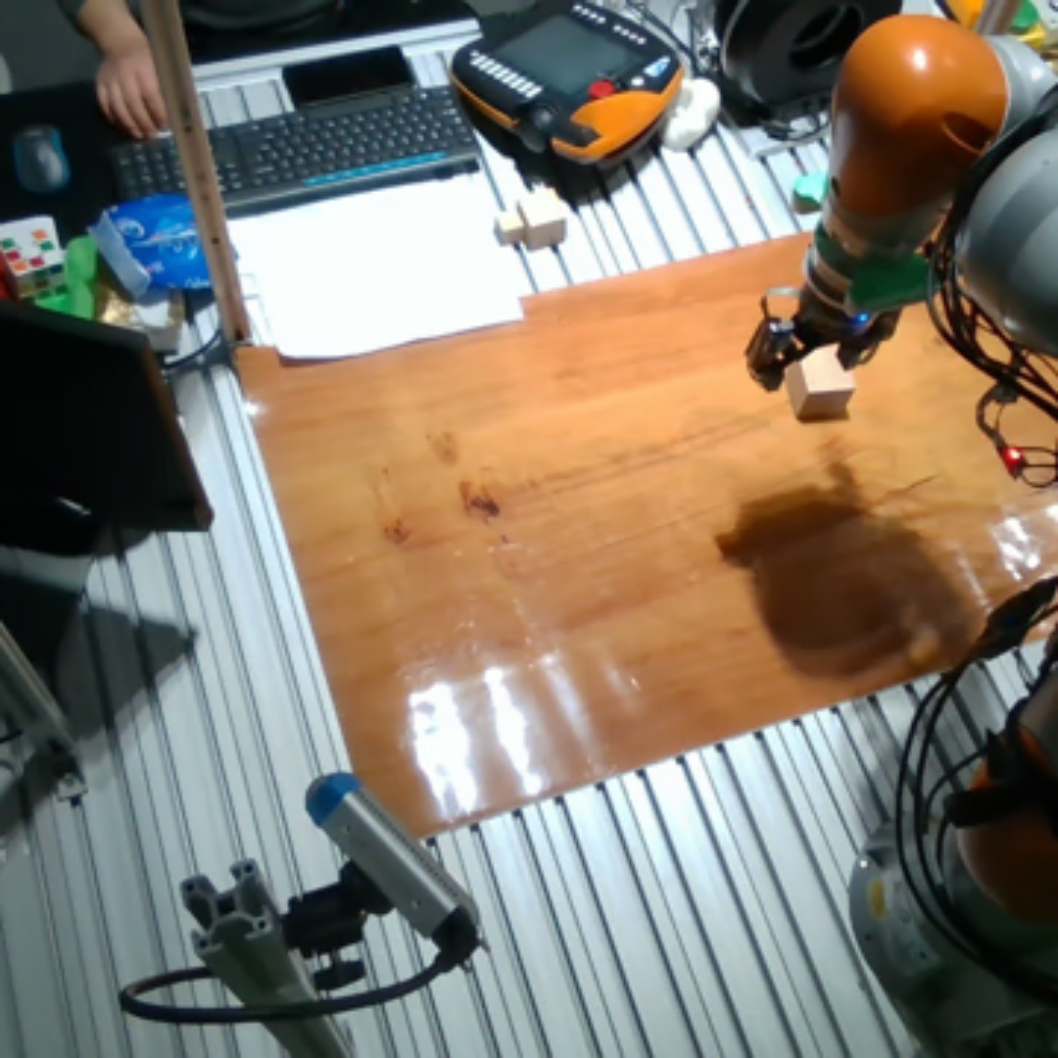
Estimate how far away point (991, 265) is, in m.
0.88
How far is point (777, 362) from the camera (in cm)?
127.7
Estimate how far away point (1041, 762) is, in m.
0.93
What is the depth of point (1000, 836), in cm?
95.4
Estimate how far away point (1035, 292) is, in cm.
84.5
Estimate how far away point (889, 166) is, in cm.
98.8
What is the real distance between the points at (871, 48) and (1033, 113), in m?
0.14
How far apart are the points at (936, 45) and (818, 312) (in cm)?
30.3
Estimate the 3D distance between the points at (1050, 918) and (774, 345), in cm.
55.5
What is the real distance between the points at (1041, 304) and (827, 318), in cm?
37.2
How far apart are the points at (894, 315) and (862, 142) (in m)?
0.30
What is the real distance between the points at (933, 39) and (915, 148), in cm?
7.5
